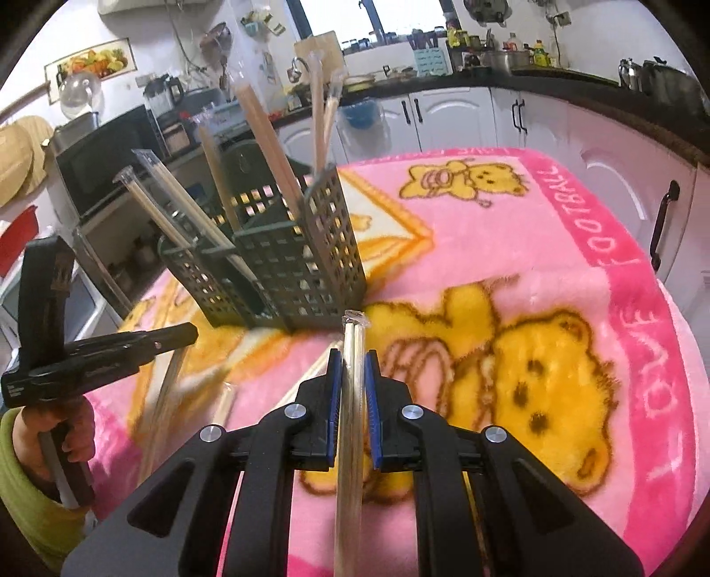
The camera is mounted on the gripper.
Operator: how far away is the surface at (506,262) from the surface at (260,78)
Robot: 200.3 centimeters
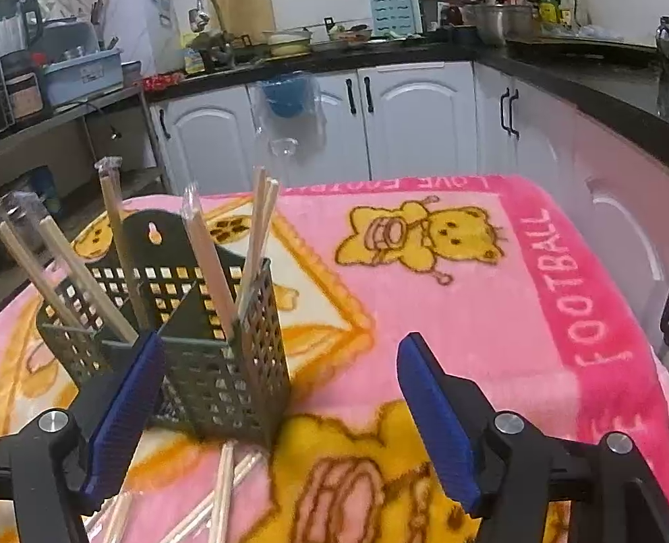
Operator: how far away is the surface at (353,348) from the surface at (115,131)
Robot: 161.8 centimeters
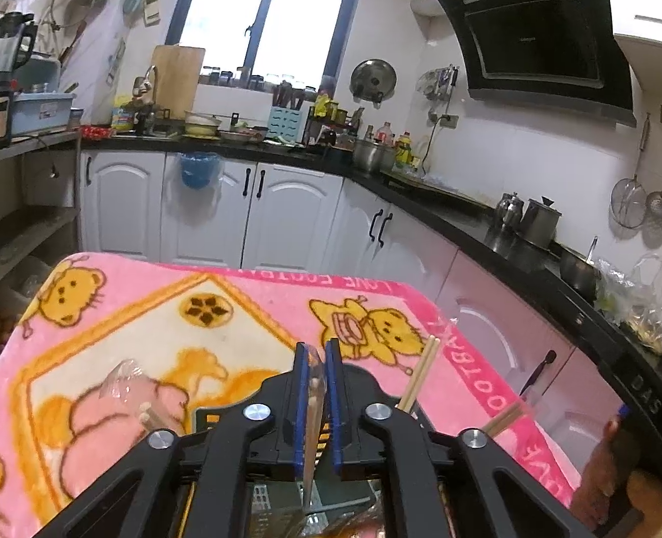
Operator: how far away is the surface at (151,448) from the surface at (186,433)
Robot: 26.4 centimeters
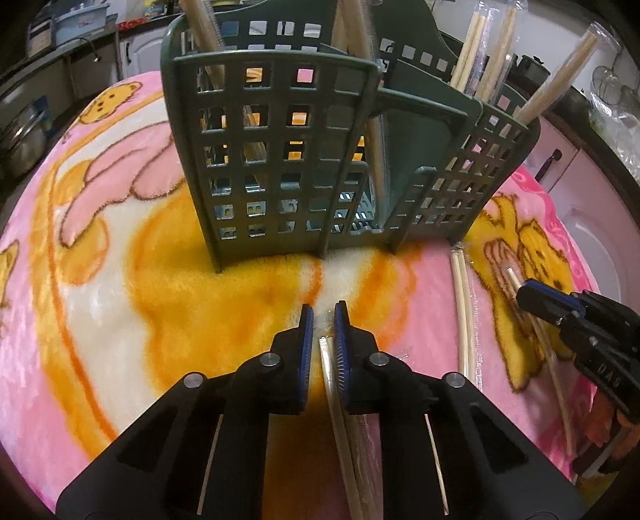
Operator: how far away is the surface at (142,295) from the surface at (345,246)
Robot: 12.2 centimeters
